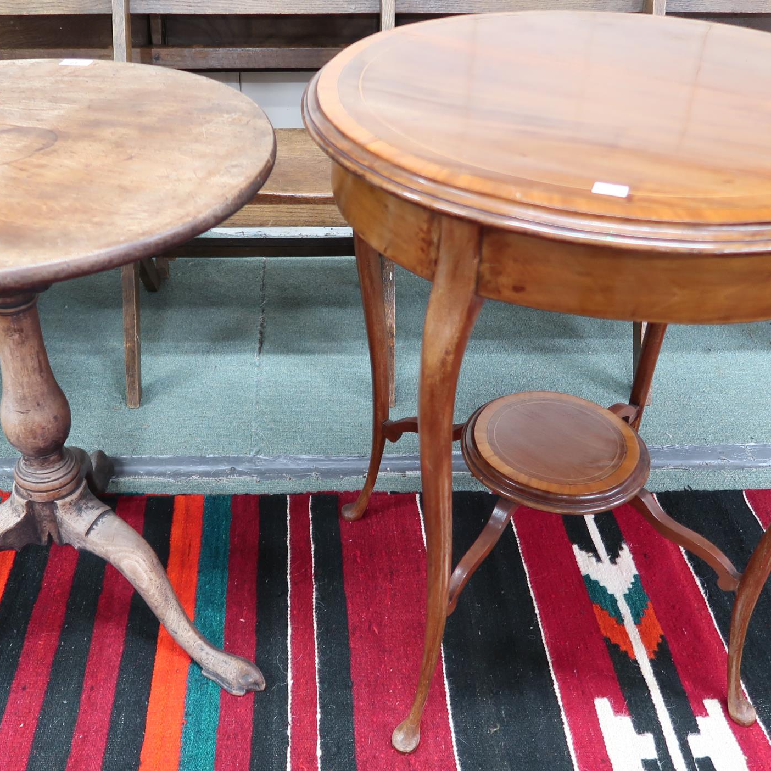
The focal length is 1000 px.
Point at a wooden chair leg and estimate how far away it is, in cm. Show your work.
Location: (440, 436)
Opposite edges: (411, 749), (456, 222)
Span in pixels = sqrt((456 - 411)**2 + (749 - 222)**2) = 529 px
Physical span ~ 59.3 cm
Distance from the camera = focal length * physical span / span in pixels = 1000 * 59.3 / 529 = 112.1 cm
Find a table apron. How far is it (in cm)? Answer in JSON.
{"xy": [632, 269], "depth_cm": 98.1}
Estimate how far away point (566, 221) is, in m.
0.95
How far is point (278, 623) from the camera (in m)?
1.63
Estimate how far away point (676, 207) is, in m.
0.94
